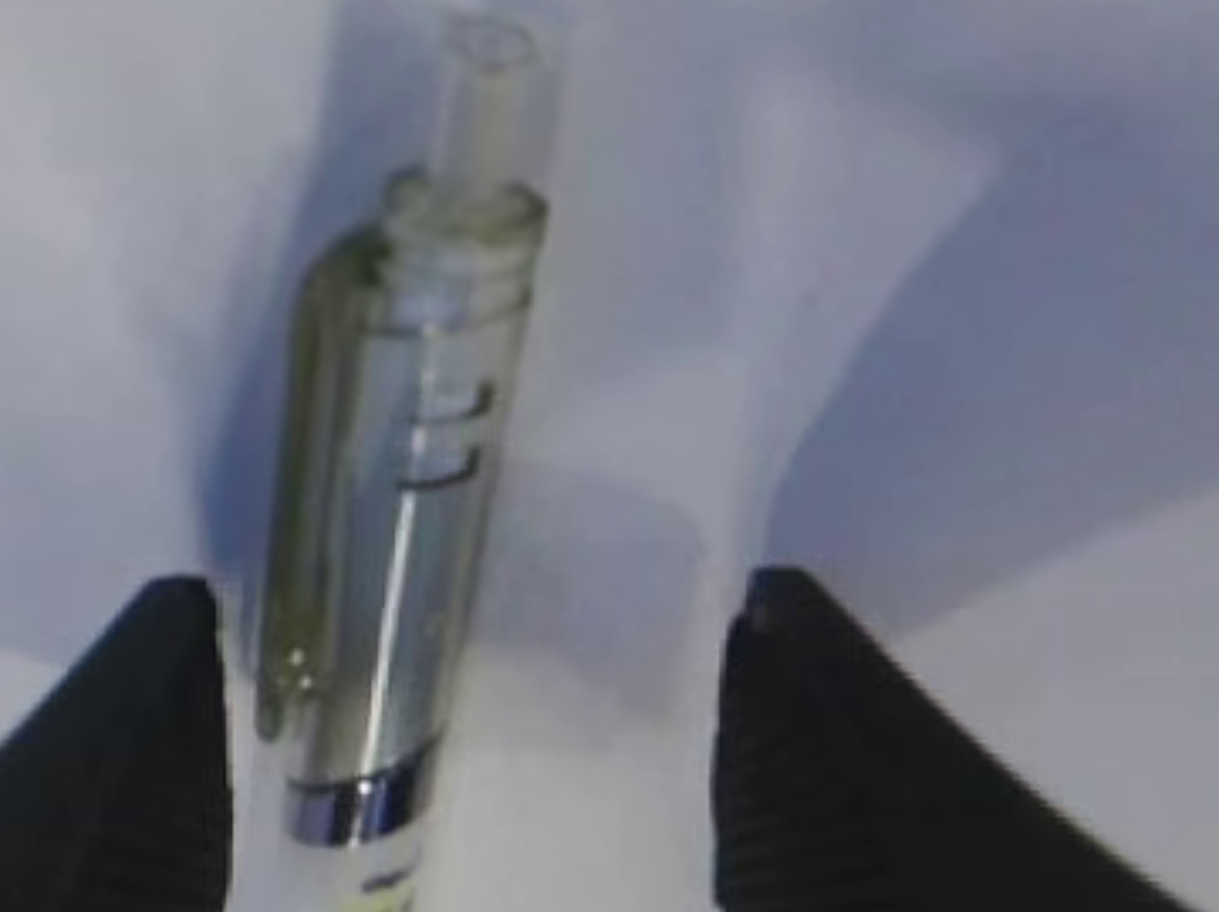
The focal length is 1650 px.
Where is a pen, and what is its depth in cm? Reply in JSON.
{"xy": [410, 322], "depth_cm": 10.8}
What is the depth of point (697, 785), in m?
0.133
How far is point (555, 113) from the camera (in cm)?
10.9
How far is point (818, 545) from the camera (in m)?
0.122
